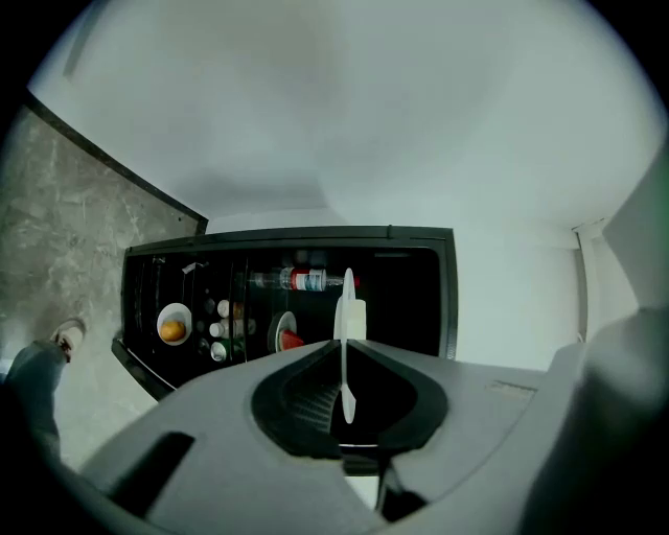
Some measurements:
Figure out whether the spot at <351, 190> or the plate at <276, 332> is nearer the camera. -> the plate at <276, 332>
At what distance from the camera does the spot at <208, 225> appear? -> about 27.5 inches
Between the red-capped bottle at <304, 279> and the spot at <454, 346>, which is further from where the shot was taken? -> the red-capped bottle at <304, 279>
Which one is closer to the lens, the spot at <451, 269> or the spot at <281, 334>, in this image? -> the spot at <451, 269>
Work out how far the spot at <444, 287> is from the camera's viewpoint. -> about 8.0 inches
